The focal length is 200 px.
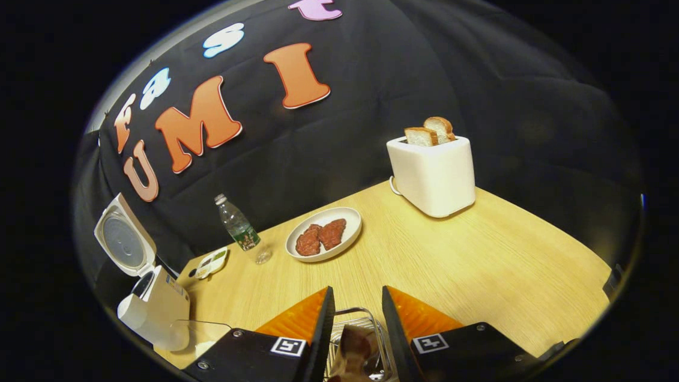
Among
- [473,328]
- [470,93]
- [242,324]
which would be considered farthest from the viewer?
[470,93]

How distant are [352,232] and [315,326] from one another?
34.1 centimetres

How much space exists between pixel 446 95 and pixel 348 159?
1.528ft

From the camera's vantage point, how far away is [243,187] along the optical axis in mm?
619

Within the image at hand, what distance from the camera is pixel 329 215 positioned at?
0.513 metres

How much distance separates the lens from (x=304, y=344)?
0.058 m

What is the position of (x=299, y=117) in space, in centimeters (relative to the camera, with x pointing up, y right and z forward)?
(26.4, -12.7, 56.1)

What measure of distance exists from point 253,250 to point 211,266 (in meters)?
0.262

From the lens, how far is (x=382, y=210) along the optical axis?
47.0 cm

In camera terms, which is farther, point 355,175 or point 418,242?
point 355,175

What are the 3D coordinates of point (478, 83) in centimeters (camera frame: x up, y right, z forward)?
(43.1, 45.3, 42.1)

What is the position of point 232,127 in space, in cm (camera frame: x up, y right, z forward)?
(24.4, -35.6, 54.0)

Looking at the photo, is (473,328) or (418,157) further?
(418,157)

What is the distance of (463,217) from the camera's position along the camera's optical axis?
0.316 m

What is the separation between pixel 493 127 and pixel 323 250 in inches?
26.93

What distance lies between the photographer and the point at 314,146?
1.963ft

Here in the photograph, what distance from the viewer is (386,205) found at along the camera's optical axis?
0.485 meters

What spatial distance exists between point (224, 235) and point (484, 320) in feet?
2.796

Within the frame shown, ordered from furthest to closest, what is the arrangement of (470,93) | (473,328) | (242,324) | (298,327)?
1. (470,93)
2. (242,324)
3. (298,327)
4. (473,328)

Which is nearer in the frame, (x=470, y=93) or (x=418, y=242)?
(x=418, y=242)

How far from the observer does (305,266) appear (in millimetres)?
373

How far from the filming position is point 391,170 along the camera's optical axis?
646 millimetres

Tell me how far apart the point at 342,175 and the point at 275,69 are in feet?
1.579
